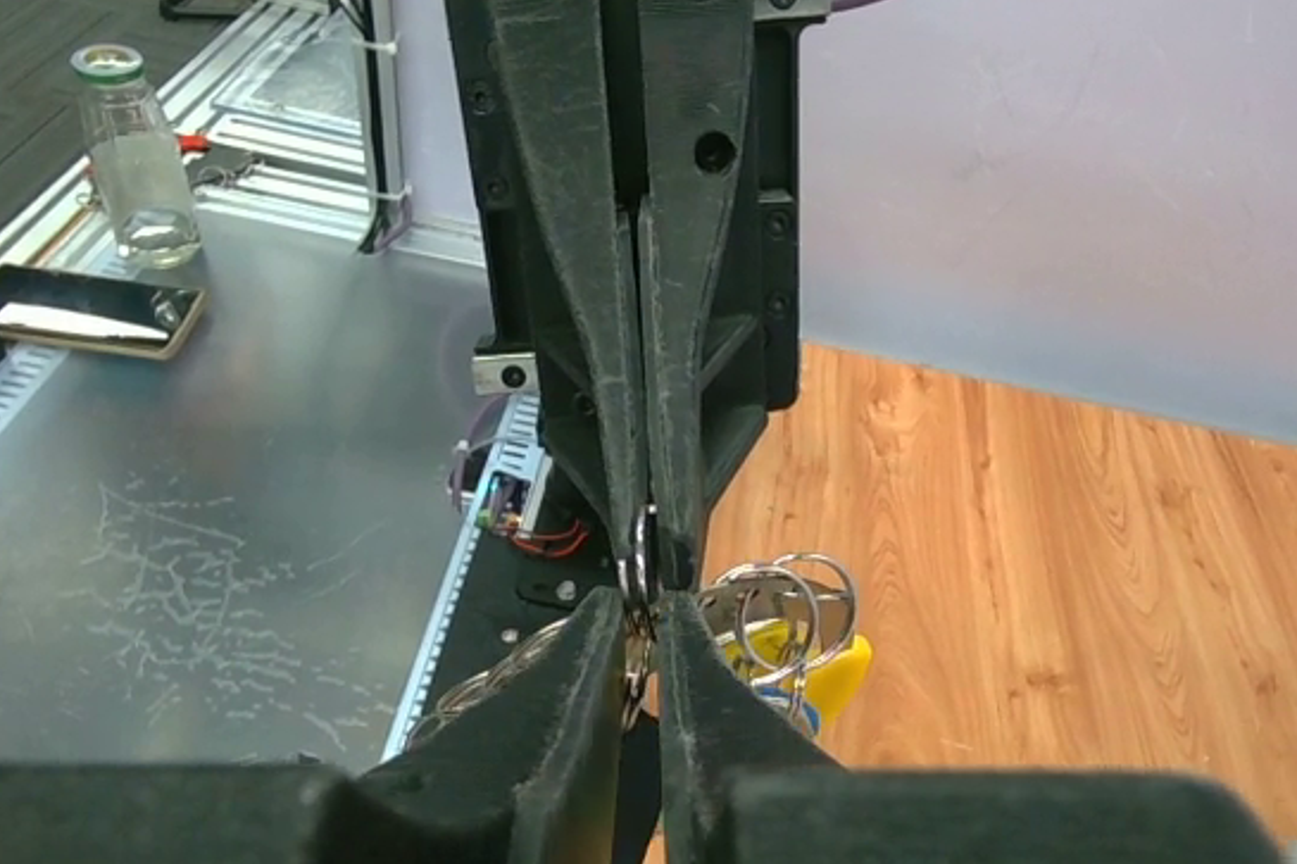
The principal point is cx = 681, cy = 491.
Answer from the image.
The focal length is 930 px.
What is the 3D position of the phone relative to the camera, given as x, y, z in m with axes x forward, y left, z up? Answer: 0.728, 0.492, 0.146
Roughly where is the bottle relative to the camera, in m? Use x forward, y left, z up for the axes and give x, y, z. Answer: 0.725, 0.436, 0.279
